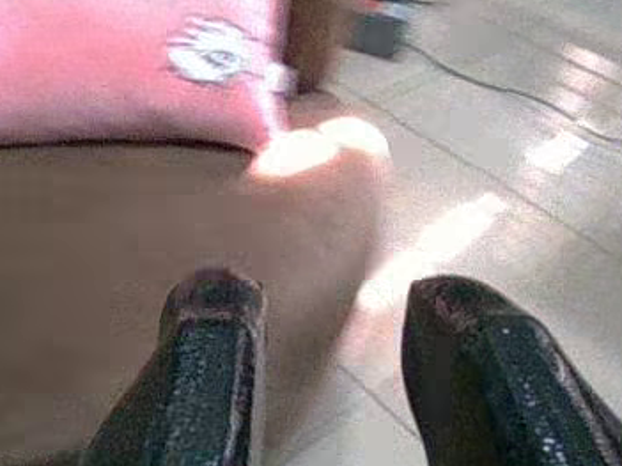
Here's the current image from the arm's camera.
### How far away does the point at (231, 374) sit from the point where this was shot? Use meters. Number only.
0.070

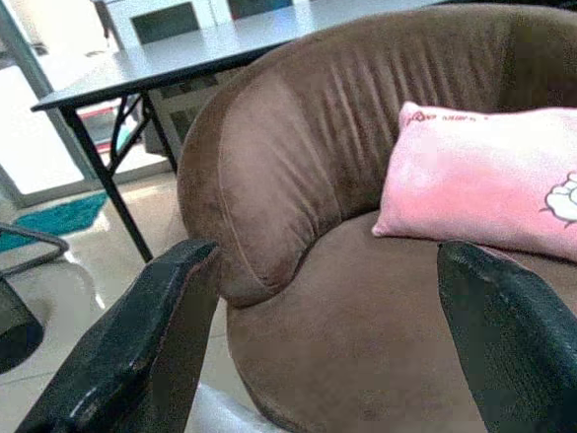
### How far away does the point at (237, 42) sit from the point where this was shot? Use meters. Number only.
1.020

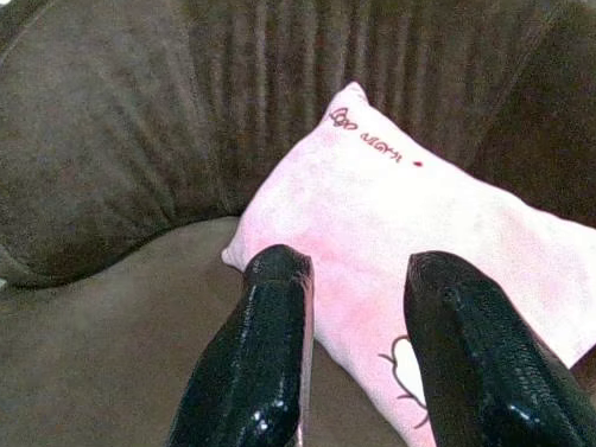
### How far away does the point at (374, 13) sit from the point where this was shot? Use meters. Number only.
0.553

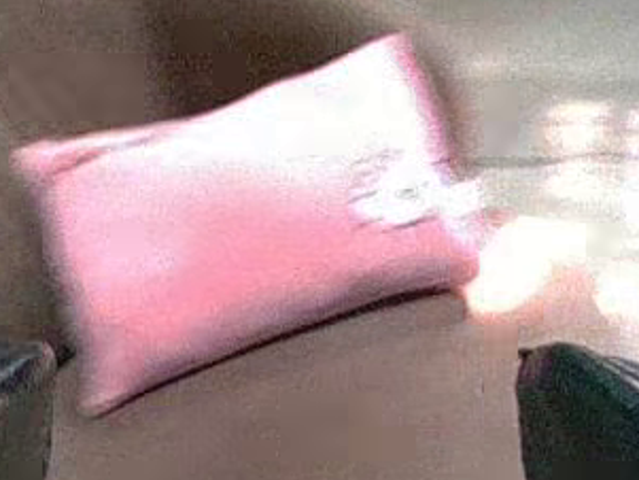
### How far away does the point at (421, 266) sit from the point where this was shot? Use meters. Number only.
0.764

